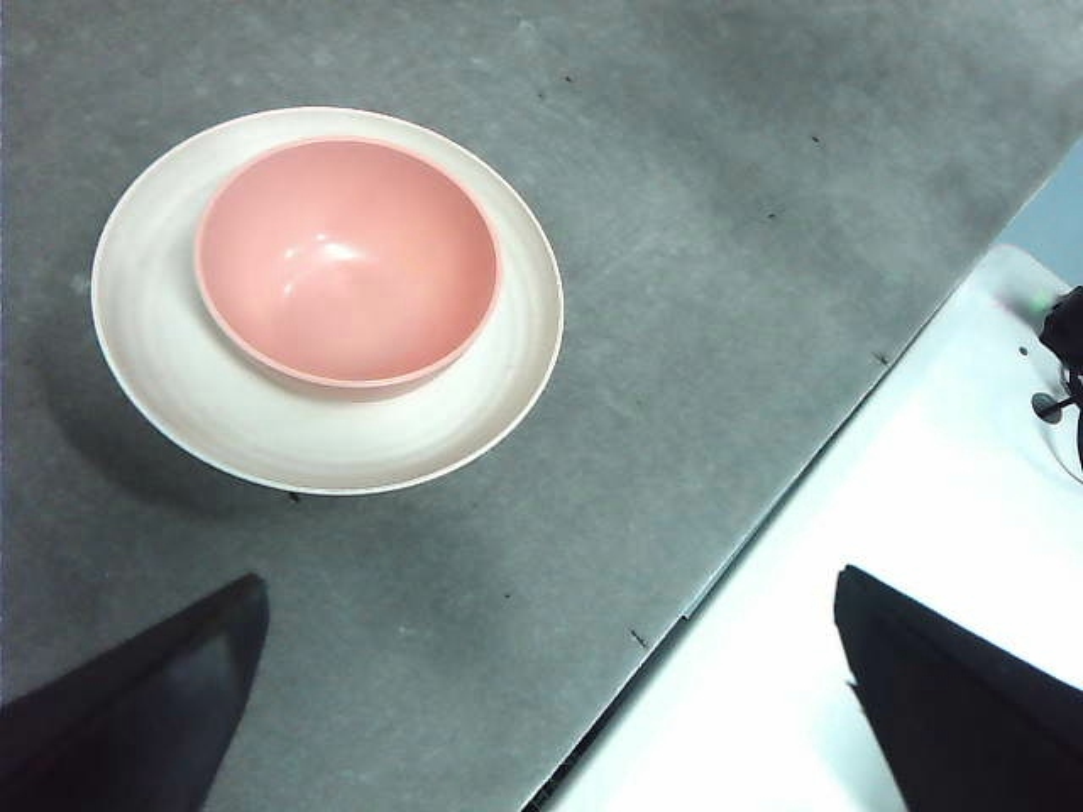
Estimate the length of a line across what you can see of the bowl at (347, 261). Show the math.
Actual size ≈ 12.4 cm
Opposite edges: (195, 262), (500, 262)
Size in the image = 500 - 195 = 305 px
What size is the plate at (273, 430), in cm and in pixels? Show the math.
Actual size ≈ 19.8 cm
Opposite edges: (92, 301), (562, 301)
Size in the image = 562 - 92 = 470 px
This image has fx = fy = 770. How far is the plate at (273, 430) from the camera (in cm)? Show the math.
Depth = focal length · actual size / size in the image = 770 · 19.8 / 470 = 32.4 cm
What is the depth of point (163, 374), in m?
0.320
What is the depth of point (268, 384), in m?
0.334
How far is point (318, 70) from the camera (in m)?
0.423
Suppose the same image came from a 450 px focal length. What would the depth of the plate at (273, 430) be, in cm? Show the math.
Depth = focal length · actual size / size in the image = 450 · 19.8 / 470 = 19.0 cm
